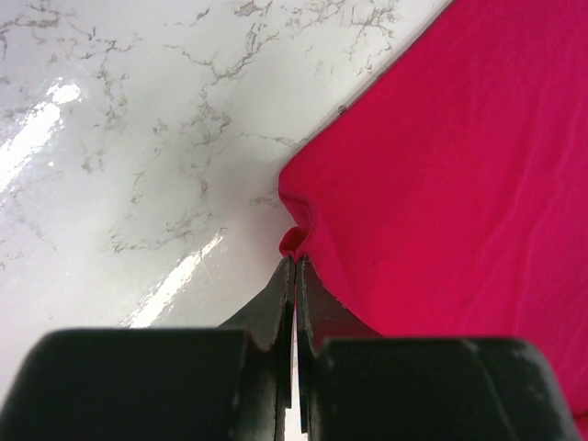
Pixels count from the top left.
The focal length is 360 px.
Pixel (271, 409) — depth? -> 60 mm.
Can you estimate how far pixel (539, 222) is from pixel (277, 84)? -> 263 mm.
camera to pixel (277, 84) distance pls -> 183 mm.
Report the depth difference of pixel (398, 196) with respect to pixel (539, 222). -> -76 mm.
